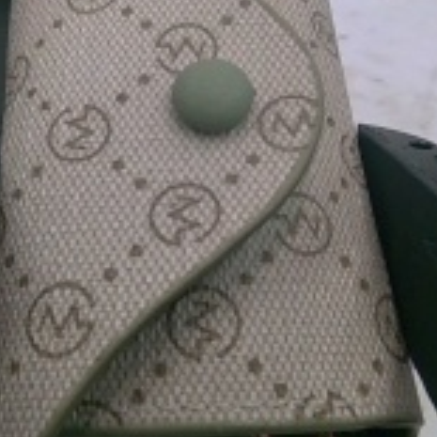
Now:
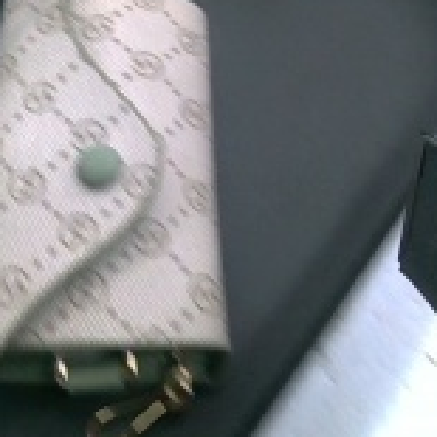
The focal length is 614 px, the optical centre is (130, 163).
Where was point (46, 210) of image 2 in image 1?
moved
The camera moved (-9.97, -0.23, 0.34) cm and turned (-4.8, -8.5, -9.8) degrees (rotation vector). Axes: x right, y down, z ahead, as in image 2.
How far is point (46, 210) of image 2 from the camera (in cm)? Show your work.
In image 1: it moved, so can't triangulate
Estimated depth ≈ 13.8 cm
